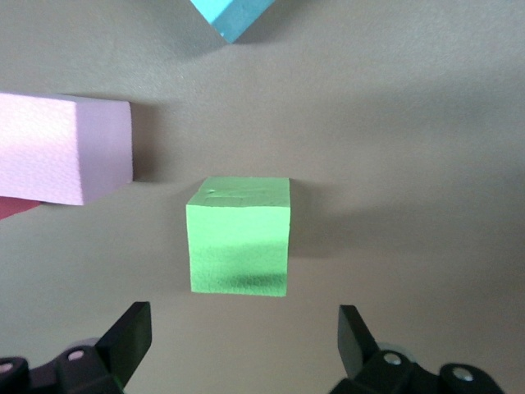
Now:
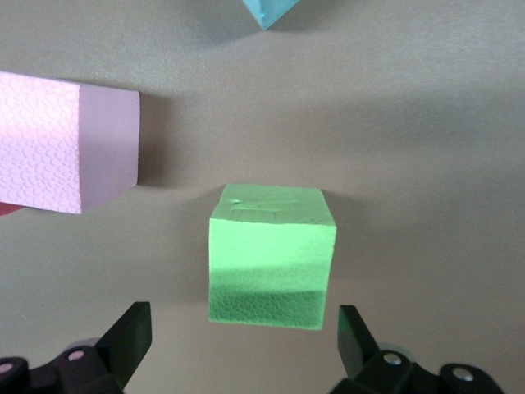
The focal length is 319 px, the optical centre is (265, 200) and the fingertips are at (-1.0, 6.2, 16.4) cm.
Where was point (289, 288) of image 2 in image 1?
[256, 261]
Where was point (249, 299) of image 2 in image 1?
[223, 271]
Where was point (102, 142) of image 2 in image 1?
[98, 146]
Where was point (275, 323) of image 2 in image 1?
[246, 292]
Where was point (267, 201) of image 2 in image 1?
[239, 190]
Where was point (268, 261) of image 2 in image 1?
[236, 239]
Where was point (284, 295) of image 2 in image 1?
[252, 267]
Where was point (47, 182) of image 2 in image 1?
[55, 181]
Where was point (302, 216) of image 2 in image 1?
[263, 200]
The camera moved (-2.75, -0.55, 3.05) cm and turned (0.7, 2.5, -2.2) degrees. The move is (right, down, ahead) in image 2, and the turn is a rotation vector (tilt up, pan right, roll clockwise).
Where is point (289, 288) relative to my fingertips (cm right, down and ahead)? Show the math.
Match in image 1: (256, 261)
Lens distortion: small
Corrected for the turn = (256, 261) rotated by (-0.7, -2.5, 2.2) degrees = (240, 265)
Disparity in x = 240 − 289 = -49 px
Pixels from centre = 240 − 265 = -25 px
Depth = (focal length × move right − pixels from centre × move ahead) ÷ disparity = (319 × (-2.75) − (-25) × 3.05) ÷ (-49) = (-877.25 − (-76.25)) ÷ (-49) = -801 ÷ (-49) = 16.3 cm
Right of the camera = (x − centre x) × depth ÷ focal length = (289 − 265) × 16.3 ÷ 319 = 1.2 cm
Down from the camera = (y − centre y) × depth ÷ focal length = (288 − 200) × 16.3 ÷ 319 = 4.5 cm
From the fingertips = (right, down, depth) − fingertips = (1.2, 4.5, 16.3) − (-1.0, 6.2, 16.4) = (2.2, -1.7, -0.1) cm
Is that point where the fingertips would close? maybe
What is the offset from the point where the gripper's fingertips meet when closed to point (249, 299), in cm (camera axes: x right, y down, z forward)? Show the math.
Match in image 1: (223, 271)
Lens distortion: small
Corrected for the turn = (223, 271) rotated by (-0.7, -2.5, 2.2) degrees = (206, 274)
Disparity in x = 206 − 249 = -43 px
Pixels from centre = 206 − 265 = -59 px
Depth = (focal length × move right − pixels from centre × move ahead) ÷ disparity = (319 × (-2.75) − (-59) × 3.05) ÷ (-43) = (-877.25 − (-179.95)) ÷ (-43) = -697.3 ÷ (-43) = 16.2 cm
Right of the camera = (x − centre x) × depth ÷ focal length = (249 − 265) × 16.2 ÷ 319 = -0.8 cm
Down from the camera = (y − centre y) × depth ÷ focal length = (299 − 200) × 16.2 ÷ 319 = 5.0 cm
From the fingertips = (right, down, depth) − fingertips = (-0.8, 5.0, 16.2) − (-1.0, 6.2, 16.4) = (0.2, -1.2, -0.2) cm
Is that point where the fingertips would close? maybe
